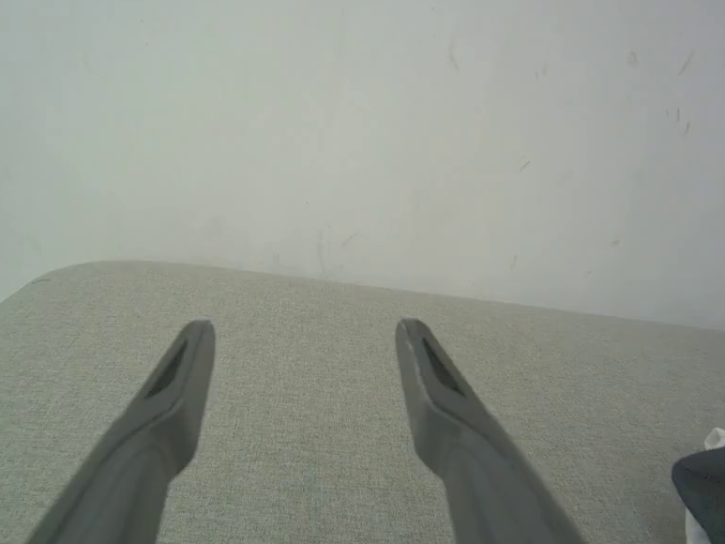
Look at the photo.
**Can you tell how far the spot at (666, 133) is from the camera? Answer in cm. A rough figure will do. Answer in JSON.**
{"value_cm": 57}

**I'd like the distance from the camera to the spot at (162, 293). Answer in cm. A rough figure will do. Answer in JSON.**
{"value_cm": 41}

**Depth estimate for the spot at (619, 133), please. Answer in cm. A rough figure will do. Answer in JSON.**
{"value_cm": 57}

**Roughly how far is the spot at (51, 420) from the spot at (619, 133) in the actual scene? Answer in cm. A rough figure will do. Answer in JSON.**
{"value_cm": 64}

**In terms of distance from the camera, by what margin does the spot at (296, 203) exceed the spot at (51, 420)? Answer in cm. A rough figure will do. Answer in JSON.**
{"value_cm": 35}

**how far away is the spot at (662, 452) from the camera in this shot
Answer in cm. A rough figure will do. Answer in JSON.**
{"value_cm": 30}

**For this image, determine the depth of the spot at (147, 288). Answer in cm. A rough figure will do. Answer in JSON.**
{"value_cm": 42}

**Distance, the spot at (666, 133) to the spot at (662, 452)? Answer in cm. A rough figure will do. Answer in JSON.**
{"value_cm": 43}

